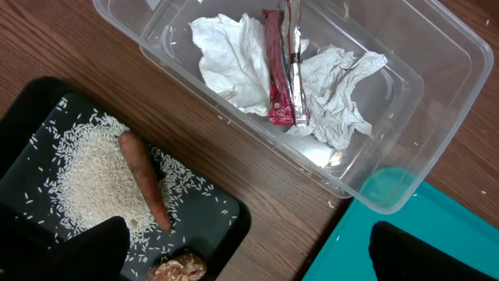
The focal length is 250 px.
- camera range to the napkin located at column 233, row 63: 0.29 m
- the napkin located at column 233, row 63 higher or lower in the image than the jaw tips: higher
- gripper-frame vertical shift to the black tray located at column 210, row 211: down 0.14 m
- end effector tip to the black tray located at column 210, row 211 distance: 0.22 m
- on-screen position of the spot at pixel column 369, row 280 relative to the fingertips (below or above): below
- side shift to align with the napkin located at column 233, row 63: left 0.02 m
